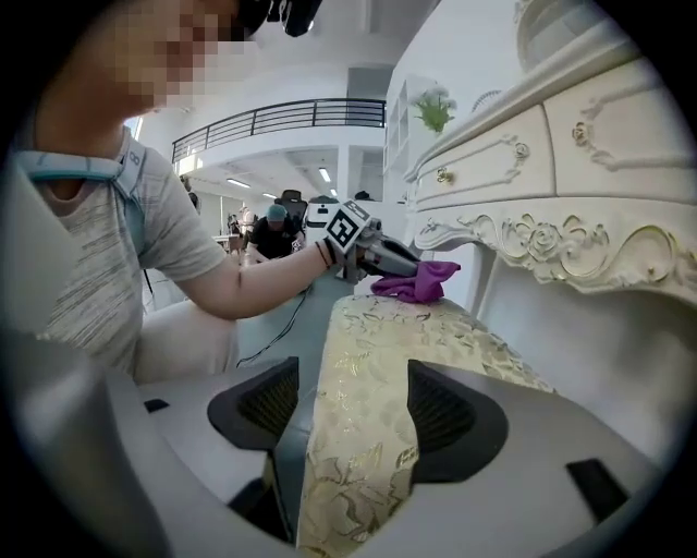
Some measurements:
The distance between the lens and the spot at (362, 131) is 270 centimeters.
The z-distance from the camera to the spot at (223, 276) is 25 centimeters.
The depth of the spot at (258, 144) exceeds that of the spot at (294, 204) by 48 centimeters.
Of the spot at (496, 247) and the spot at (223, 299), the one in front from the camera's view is the spot at (496, 247).
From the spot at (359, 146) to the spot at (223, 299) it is 379 centimeters.
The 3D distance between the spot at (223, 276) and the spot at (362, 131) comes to 393 centimeters.
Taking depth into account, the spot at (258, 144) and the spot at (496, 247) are 468 centimeters apart.
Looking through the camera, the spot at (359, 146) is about 282 centimeters away.
